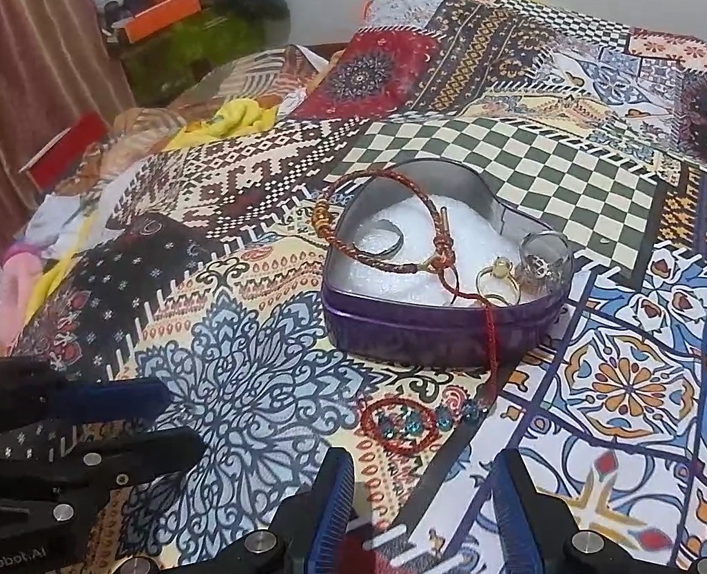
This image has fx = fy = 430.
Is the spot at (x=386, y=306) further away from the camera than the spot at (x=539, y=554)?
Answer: Yep.
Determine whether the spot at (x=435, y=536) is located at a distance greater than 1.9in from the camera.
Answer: Yep.
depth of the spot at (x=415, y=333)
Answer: Approx. 5.8in.
